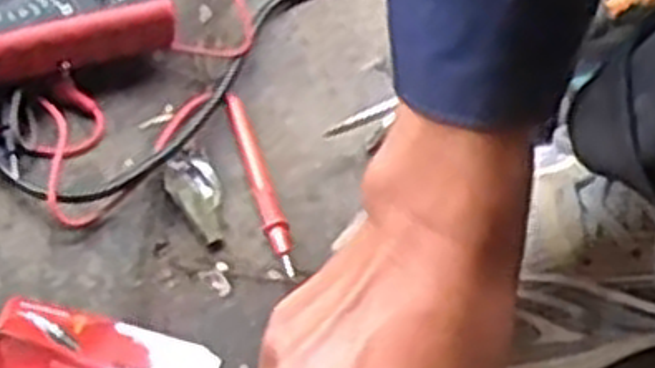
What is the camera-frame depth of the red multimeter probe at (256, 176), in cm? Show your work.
Edges: (230, 93), (293, 280)
Actual span across the line of sight ≈ 9.3 cm
Span in pixels = √((293 − 230)² + (280 − 93)²) = 197 px
Focal length ≈ 1160 px
Distance = focal length × actual span / span in pixels = 1160 × 9.3 / 197 = 54.8 cm
